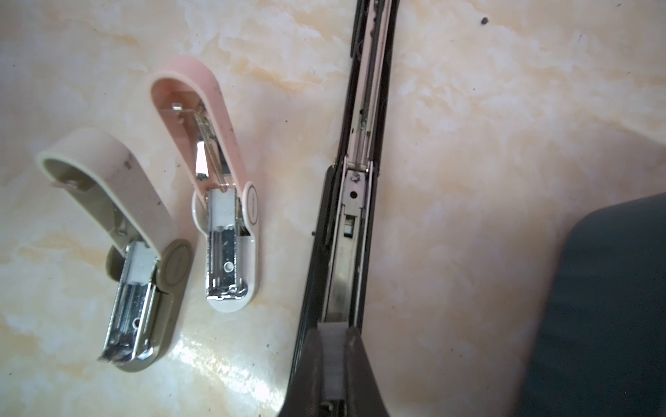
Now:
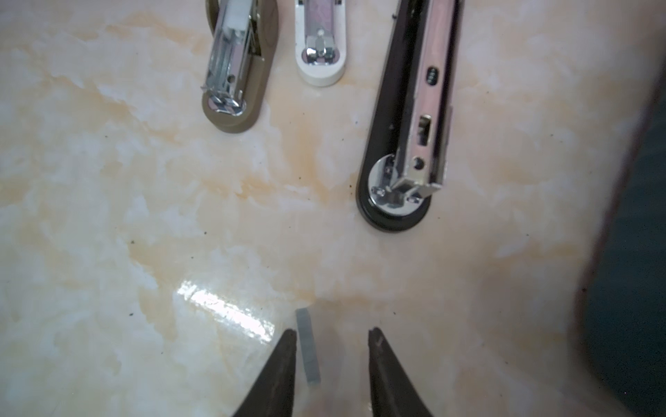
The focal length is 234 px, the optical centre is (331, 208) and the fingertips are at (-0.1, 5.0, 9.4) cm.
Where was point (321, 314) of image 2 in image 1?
out of view
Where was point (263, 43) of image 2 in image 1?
[166, 285]
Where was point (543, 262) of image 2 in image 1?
out of view
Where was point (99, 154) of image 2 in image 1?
out of view
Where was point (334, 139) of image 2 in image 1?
[245, 365]
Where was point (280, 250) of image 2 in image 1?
out of view
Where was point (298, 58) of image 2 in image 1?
[207, 294]
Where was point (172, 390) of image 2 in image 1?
out of view
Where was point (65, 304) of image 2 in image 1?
out of view
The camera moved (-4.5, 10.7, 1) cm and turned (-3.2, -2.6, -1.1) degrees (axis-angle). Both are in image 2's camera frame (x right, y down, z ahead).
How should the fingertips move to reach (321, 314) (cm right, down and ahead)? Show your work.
Same point in image 1: out of view, so can't triangulate
Depth by eye ≈ 11.5 cm
Right of the camera ≈ -0.4 cm
Down from the camera ≈ 4.9 cm
Offset = (right, down, depth) − fingertips = (-0.4, 4.9, 11.5) − (-0.1, 5.0, 9.4) = (-0.3, -0.1, 2.1) cm
Would closing now pinch that exact spot? no
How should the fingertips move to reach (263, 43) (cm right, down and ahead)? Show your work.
Same point in image 1: (166, 285)
Lens distortion: small
Corrected for the turn = (166, 285) rotated by (3.2, 2.6, 1.1) degrees = (183, 266)
Disparity in y = 266 − 43 = 223 px
Pixels from centre = 266 − 208 = 58 px
Depth = (focal length × move down − pixels from centre × move ahead) ÷ disparity = (234 × 10.7 − 58 × 1) ÷ 223 = (2503.8 − 58) ÷ 223 = 2445.8 ÷ 223 = 11.0 cm
Right of the camera ≈ -3.2 cm
Down from the camera ≈ -7.3 cm
Offset = (right, down, depth) − fingertips = (-3.2, -7.3, 11.0) − (-0.1, 5.0, 9.4) = (-3.1, -12.3, 1.6) cm
Would closing now pinch that exact spot? no
